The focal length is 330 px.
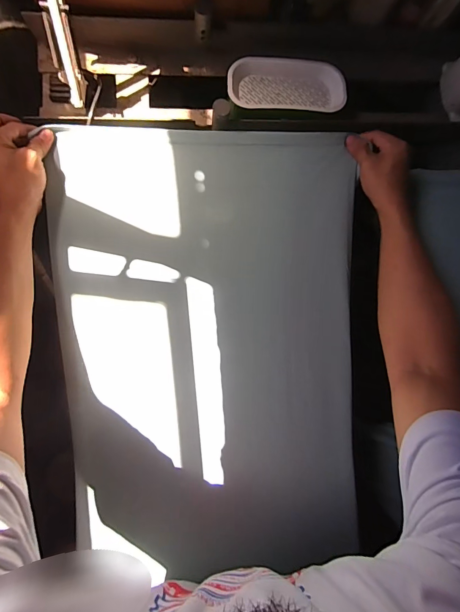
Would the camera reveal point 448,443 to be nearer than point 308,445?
Yes

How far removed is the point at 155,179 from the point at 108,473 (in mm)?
428

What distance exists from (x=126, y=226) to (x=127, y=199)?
0.127 ft

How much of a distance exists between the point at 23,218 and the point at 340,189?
0.441m

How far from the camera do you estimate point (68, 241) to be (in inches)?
18.21

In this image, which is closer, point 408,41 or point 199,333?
point 199,333

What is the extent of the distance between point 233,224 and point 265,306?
132mm

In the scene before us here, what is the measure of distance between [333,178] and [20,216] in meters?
0.434

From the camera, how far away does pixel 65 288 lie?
0.456 m

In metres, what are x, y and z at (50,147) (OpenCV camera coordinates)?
(-0.246, -0.218, 0.449)

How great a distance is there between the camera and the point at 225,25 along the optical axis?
0.507m

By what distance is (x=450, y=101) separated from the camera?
54.9 centimetres

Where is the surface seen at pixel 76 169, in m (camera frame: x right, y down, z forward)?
(-0.217, -0.192, 0.462)

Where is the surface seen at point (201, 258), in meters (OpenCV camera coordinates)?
(-0.042, -0.070, 0.480)

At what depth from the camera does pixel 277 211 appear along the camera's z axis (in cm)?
49.6

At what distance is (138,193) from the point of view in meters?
0.474

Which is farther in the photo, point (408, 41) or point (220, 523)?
point (408, 41)

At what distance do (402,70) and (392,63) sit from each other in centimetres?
2.2

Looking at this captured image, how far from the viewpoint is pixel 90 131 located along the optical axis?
46.4cm

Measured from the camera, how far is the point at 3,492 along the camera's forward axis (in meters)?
0.274

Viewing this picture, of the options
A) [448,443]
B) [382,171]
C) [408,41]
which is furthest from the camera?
[408,41]

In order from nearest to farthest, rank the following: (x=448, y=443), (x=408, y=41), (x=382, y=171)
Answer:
(x=448, y=443), (x=382, y=171), (x=408, y=41)

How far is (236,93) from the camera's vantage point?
49.6 cm
